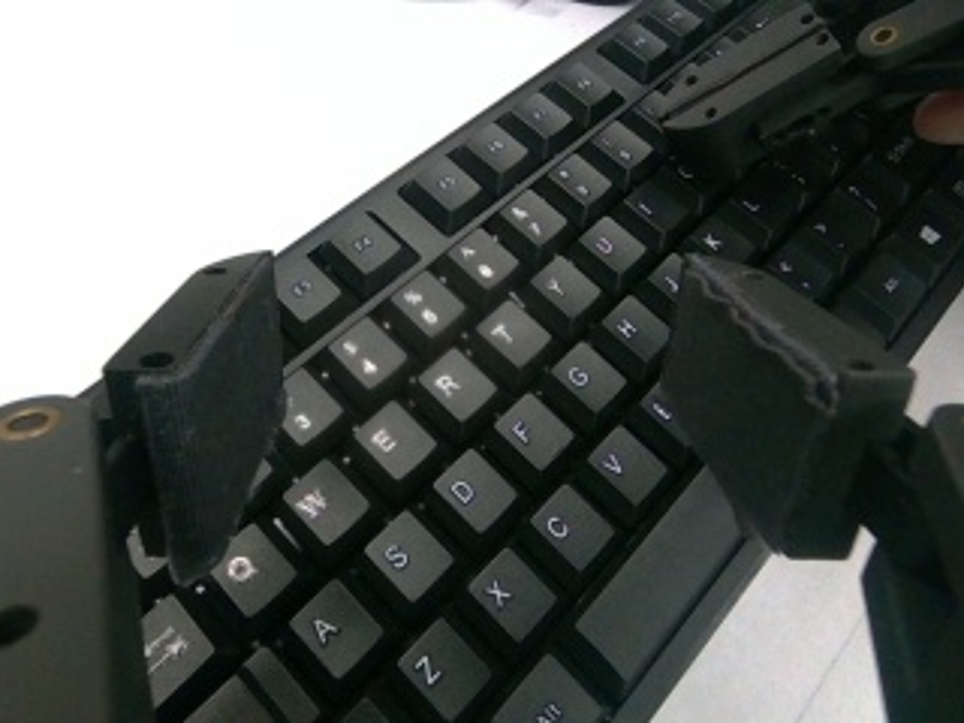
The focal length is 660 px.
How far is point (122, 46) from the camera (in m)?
0.209
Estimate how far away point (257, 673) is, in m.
0.118
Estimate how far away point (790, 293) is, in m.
0.094
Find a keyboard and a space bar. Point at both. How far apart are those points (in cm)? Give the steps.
Keyboard: pixel (489, 564), depth ≈ 12.9 cm
Space bar: pixel (628, 625), depth ≈ 12.8 cm
Offset in the image plane ≈ 3.0 cm
Depth offset = 12.9 - 12.8 = 0.1 cm
Distance = √(offset in the image plane² + depth offset²) = √(3.0² + 0.1²) = 3.0 cm
